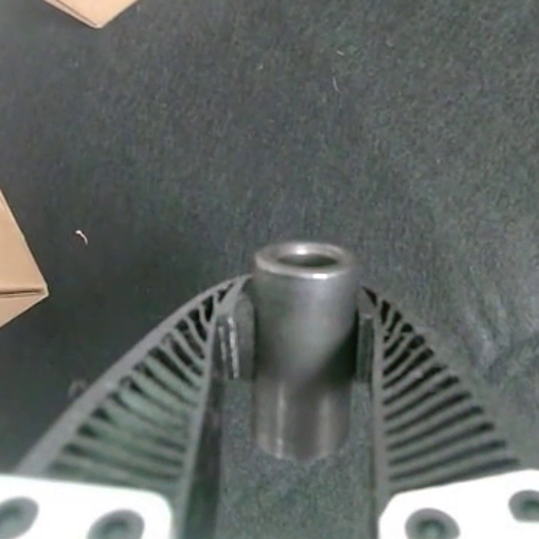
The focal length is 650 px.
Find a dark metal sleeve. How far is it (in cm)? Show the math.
Location: (306, 284)
Edges: (255, 351), (355, 351)
Size in pixels = 355 − 255 = 100 px
Physical size ≈ 1.8 cm
Distance from the camera = focal length × physical size ÷ size in pixels = 650 × 1.8 ÷ 100 = 11.7 cm
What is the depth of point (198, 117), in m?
0.26
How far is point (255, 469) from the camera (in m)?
0.24
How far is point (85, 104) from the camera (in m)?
0.28
